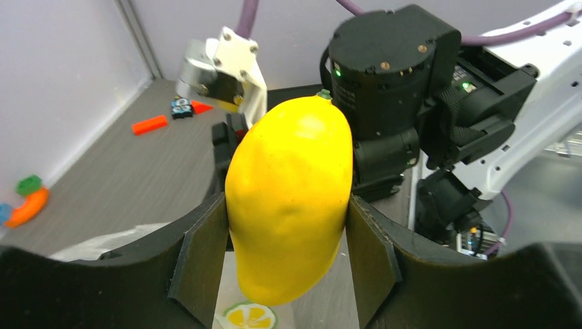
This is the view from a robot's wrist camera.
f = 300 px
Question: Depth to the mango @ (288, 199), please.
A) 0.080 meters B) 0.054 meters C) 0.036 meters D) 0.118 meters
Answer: D

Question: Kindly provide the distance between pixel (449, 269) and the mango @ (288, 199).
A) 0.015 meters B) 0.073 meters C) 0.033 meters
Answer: B

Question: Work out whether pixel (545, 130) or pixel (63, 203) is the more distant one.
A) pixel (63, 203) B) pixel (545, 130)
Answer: A

